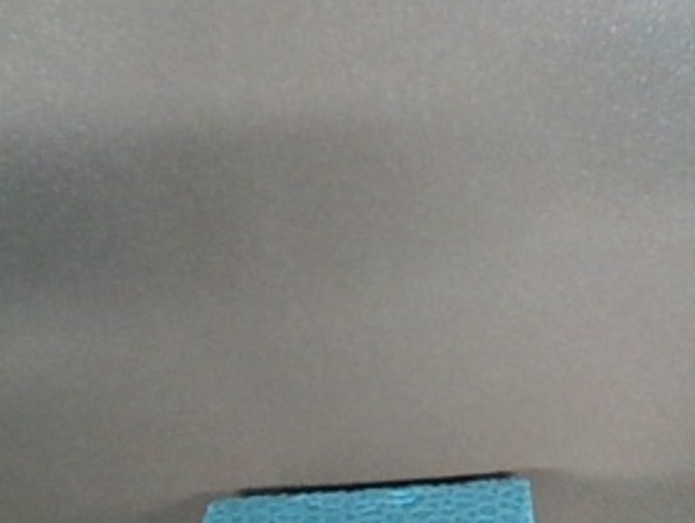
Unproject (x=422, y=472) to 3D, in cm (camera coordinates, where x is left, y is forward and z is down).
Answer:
(-1.5, 18.2, 4.1)

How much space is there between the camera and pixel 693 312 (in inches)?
6.69

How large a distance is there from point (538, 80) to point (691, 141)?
0.029 meters

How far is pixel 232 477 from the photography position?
7.34 inches

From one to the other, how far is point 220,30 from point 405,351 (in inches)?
2.60

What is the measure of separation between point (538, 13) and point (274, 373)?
0.265 feet

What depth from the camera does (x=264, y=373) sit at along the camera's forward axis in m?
0.182

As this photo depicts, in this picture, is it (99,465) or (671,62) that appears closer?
(671,62)

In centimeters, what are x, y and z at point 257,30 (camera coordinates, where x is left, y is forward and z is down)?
(1.5, 17.0, -4.0)

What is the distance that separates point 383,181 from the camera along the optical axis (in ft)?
0.565

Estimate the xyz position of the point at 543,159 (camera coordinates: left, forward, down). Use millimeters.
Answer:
(-35, 168, -18)

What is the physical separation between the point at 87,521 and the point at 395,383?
68mm

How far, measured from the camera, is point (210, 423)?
185 millimetres

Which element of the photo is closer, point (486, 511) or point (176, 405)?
point (486, 511)

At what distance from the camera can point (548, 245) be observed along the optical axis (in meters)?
0.171

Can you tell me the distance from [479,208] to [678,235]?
0.119 feet

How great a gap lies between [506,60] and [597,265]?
40 millimetres

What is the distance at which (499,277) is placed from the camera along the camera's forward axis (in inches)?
6.81

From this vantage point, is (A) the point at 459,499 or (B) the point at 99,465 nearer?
(A) the point at 459,499

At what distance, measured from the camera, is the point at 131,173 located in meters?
0.177

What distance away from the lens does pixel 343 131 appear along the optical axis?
17.2cm
